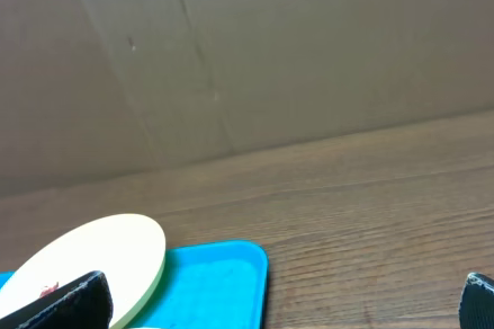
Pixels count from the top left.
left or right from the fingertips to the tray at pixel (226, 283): left
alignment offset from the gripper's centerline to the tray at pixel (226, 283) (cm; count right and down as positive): -5.8, 19.3
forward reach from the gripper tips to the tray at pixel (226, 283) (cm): 20.6
